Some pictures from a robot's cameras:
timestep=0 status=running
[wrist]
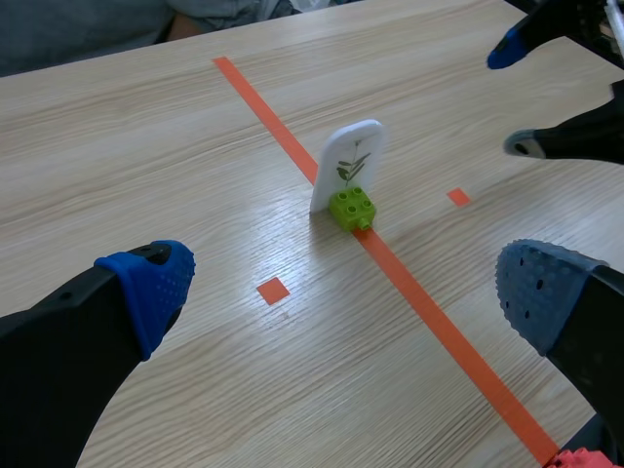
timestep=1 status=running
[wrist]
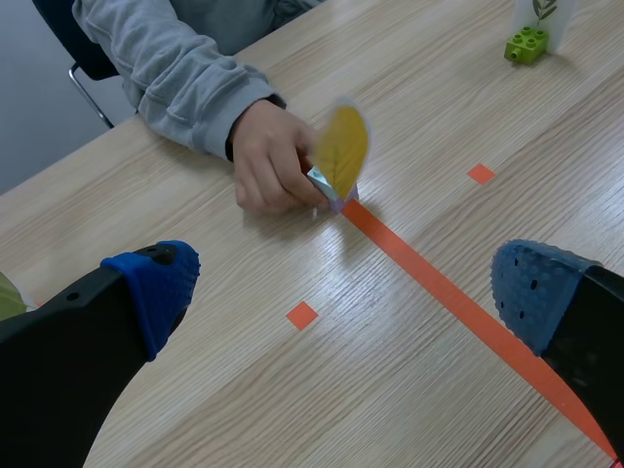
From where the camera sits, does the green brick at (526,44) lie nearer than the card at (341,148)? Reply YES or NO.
NO
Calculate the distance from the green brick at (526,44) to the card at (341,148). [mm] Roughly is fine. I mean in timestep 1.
257
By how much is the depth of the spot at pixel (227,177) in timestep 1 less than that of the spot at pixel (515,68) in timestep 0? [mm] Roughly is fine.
102
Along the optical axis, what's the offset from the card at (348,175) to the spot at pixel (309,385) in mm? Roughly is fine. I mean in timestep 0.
-59
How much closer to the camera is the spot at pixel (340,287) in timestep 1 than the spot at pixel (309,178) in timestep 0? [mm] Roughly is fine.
54
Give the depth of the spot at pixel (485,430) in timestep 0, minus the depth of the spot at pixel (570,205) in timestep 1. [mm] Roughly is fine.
-54
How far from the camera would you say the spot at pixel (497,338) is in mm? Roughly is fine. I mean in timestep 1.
281
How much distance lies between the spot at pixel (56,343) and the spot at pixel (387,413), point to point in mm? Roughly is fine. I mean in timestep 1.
249
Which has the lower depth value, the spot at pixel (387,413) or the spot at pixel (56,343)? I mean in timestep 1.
spot at pixel (56,343)
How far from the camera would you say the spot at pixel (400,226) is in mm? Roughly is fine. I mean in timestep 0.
358
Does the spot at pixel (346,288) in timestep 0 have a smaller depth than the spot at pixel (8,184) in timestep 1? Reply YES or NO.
YES
